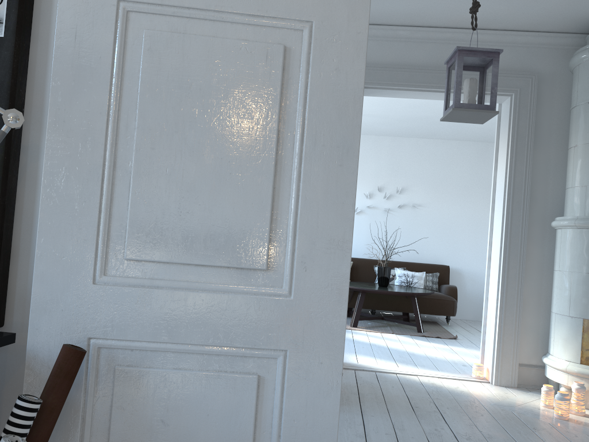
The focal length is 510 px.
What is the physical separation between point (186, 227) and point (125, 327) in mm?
247

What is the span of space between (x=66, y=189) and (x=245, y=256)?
1.31ft

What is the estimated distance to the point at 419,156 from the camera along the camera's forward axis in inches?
319

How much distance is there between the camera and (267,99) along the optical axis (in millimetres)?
1106

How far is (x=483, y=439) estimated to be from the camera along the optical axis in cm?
280

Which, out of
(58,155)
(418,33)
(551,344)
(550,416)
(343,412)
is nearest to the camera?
(58,155)

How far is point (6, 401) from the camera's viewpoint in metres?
1.24

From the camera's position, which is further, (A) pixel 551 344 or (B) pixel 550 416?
(A) pixel 551 344

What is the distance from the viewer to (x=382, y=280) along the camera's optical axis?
6764 mm

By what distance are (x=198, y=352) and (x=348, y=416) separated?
7.11 ft

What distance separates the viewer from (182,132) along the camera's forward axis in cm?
109

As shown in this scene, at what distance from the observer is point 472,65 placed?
2516 millimetres

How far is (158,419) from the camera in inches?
42.4

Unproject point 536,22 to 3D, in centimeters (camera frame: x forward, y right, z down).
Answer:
(388, 185, -158)

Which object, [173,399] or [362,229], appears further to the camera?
[362,229]

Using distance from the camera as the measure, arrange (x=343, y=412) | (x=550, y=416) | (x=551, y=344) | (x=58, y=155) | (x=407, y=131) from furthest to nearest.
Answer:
(x=407, y=131) > (x=551, y=344) > (x=550, y=416) > (x=343, y=412) > (x=58, y=155)

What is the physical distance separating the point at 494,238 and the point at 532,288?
49 centimetres

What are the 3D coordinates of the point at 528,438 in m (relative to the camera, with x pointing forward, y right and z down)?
(2.89, 1.32, 1.18)

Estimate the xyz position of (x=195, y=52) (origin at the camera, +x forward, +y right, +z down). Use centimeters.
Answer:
(110, -21, -38)

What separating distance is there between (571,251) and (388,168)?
4.66m

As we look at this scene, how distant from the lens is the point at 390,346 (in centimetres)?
533

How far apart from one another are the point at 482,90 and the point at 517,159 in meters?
1.78

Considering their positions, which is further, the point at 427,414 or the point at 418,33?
the point at 418,33
